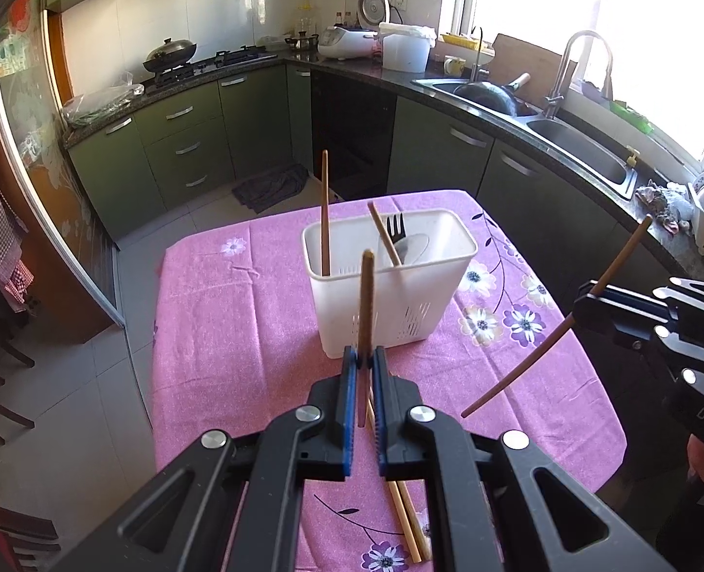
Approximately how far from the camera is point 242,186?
1782 millimetres

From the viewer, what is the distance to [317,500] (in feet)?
0.810

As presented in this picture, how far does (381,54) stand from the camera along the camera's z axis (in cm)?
113.6

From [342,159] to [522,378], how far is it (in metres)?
1.335

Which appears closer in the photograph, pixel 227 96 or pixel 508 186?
pixel 508 186

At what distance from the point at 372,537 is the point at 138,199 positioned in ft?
5.992

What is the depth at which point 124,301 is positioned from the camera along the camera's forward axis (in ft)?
4.031

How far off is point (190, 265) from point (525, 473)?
1.616 ft

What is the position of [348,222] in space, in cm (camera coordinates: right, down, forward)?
(-0.3, -5.6, 26.1)

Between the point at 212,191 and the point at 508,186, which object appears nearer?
the point at 508,186

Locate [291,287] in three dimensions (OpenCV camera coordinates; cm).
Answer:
(-8.4, 0.2, 41.2)

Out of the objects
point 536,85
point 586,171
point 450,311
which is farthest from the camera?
point 536,85

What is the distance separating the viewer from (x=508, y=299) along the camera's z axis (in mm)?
405

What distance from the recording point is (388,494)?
25.1 centimetres

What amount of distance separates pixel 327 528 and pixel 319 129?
160.4cm

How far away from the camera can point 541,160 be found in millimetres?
602

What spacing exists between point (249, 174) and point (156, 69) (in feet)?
3.084

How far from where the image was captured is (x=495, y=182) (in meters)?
0.767

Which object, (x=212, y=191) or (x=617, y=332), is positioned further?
(x=212, y=191)

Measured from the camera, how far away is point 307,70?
1.208 metres

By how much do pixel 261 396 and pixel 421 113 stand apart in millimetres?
942

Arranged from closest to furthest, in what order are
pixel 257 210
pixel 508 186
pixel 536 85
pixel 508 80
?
1. pixel 508 186
2. pixel 536 85
3. pixel 508 80
4. pixel 257 210

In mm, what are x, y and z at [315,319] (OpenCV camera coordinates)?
(-47, 42, 382)
